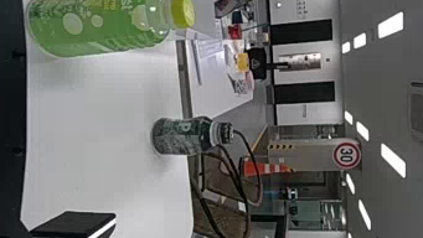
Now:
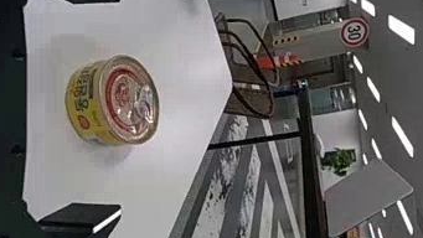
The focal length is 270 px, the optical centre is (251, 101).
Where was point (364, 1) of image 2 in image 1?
[359, 125]
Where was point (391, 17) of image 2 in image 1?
[383, 146]
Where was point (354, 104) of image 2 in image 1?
[343, 226]
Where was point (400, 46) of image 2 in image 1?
[392, 177]
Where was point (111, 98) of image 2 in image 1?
out of view
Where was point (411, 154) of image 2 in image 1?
out of view
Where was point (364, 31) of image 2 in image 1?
[356, 155]
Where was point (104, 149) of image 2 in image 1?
out of view
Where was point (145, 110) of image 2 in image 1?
out of view
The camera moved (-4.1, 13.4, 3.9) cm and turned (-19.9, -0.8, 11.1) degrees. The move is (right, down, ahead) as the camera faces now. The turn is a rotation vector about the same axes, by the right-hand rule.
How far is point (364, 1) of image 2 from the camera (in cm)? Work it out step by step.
Match in image 1: (359, 125)
Lens distortion: small
With the camera's turn undone = (359, 125) rotated by (19.9, 0.8, -11.1) degrees = (362, 7)
Shift in y = 7 - 1 = 6 px, too small to triangulate
Depth by eye ≈ 682.7 cm
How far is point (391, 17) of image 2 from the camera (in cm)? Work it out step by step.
Match in image 1: (383, 146)
Lens distortion: small
With the camera's turn undone = (383, 146) rotated by (19.9, 0.8, -11.1) degrees = (387, 24)
Shift in y = 24 - 17 = 7 px, too small to triangulate
Depth by eye ≈ 518.1 cm
